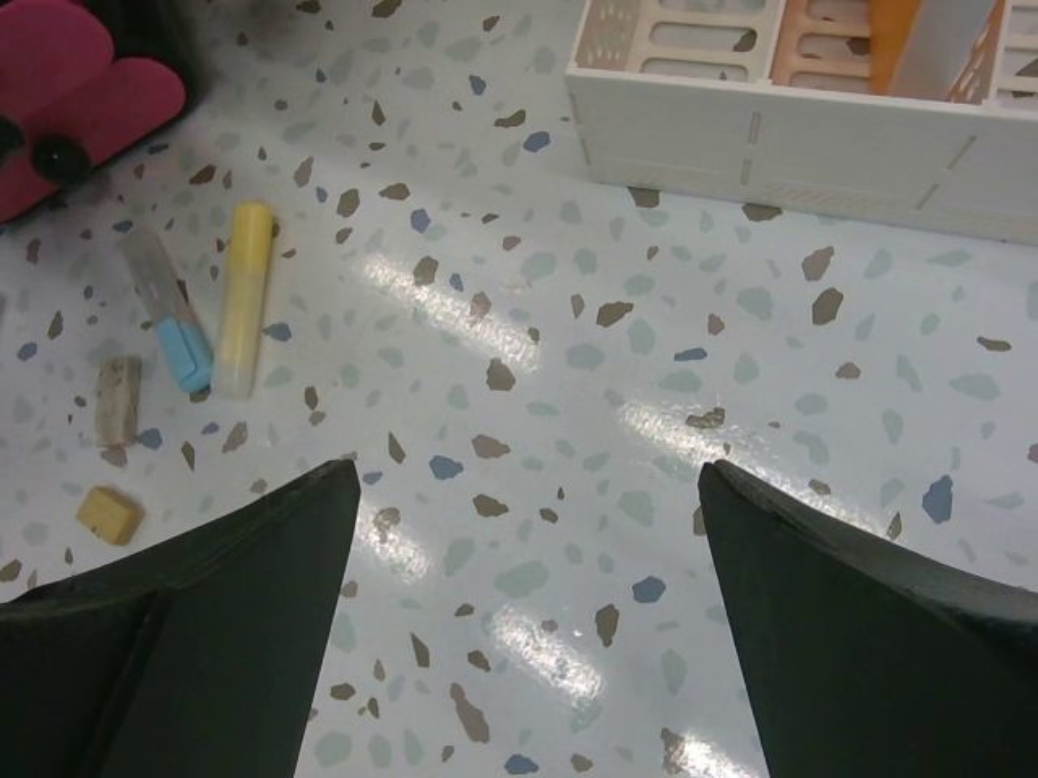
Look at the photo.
The small tan cube @ (x=109, y=514) should sit in the middle of the final image. Trimming is not allowed, only adding canvas: which side, left or right?
Answer:
left
If the blue cap @ (x=184, y=355) gets towed away from the middle of the image, which side goes first, right or left?
Answer:
left
